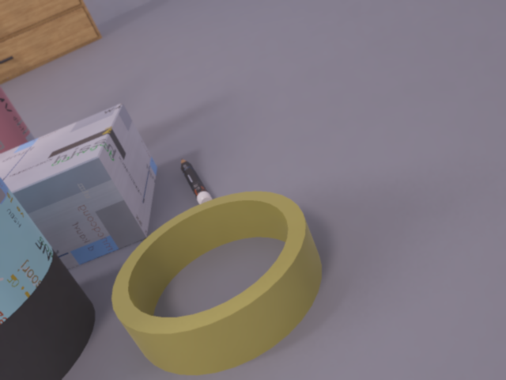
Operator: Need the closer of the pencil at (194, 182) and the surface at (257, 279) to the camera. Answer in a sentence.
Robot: The surface at (257, 279) is nearer the lens.
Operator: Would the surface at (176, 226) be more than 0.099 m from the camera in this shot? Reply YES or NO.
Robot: YES
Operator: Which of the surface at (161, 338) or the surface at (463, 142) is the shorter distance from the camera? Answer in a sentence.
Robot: It looks like the surface at (161, 338) is nearer.
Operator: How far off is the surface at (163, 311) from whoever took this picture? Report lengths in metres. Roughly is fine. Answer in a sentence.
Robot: It's roughly 0.22 m from the lens.
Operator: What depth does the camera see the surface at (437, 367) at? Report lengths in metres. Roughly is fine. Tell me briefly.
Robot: Roughly 0.14 m.
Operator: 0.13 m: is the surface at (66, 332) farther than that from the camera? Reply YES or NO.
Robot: YES
